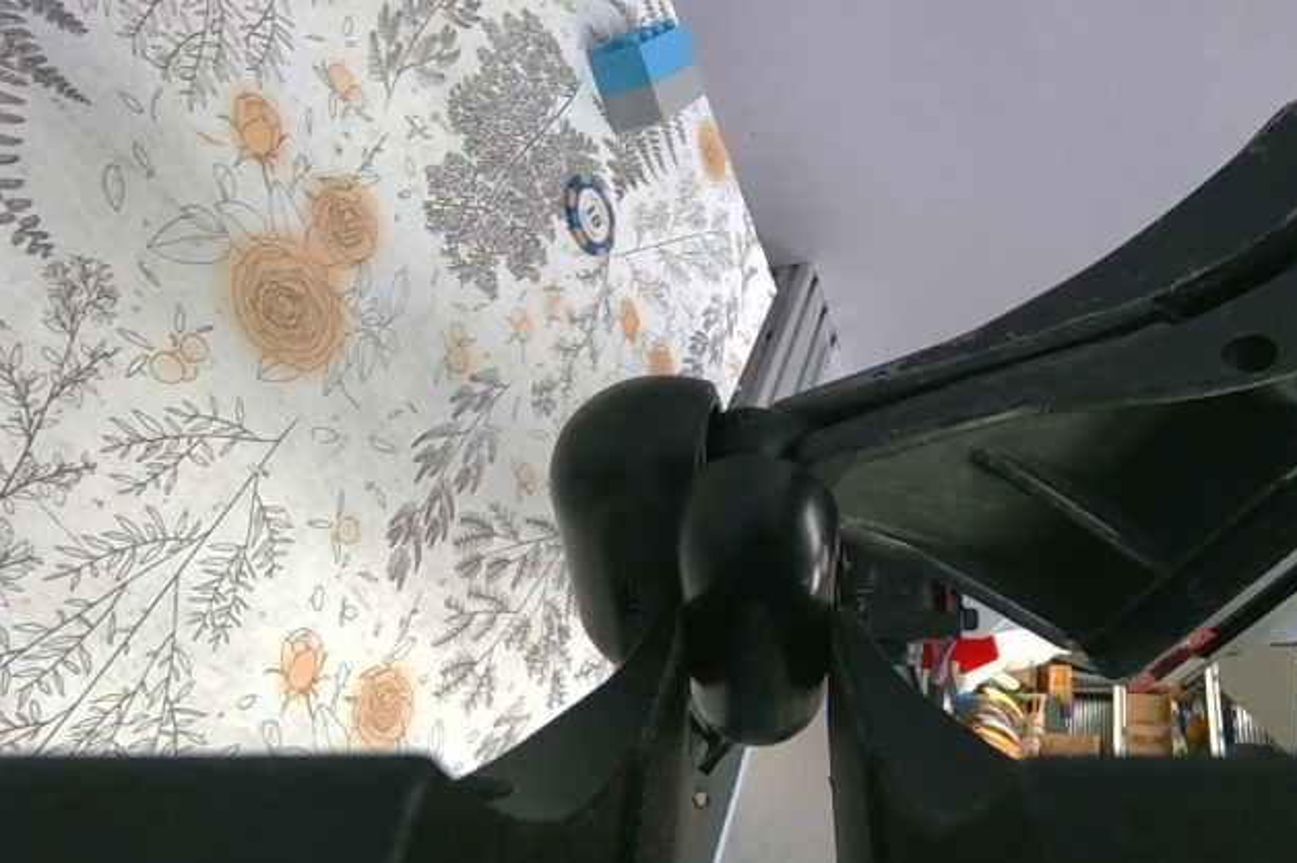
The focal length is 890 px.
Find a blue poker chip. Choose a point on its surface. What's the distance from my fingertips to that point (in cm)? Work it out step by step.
Where the fingertips would meet: at (765, 617), depth ~ 14.9 cm
Blue poker chip: at (589, 205), depth ~ 45.5 cm
Ahead = object depth - fingertip depth = 45.5 - 14.9 = 30.6 cm
Right of the fingertips ~ -9.5 cm
Down from the fingertips ~ -17.3 cm
Straight-line distance = sqrt(ahead**2 + right**2 + down**2) = sqrt(30.6**2 + (-9.5)**2 + (-17.3)**2) = 36.4 cm
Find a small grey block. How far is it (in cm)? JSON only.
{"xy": [655, 102], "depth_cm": 46.5}
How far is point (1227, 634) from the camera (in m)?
0.17
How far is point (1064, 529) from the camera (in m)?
0.17
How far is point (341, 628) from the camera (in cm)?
30.2
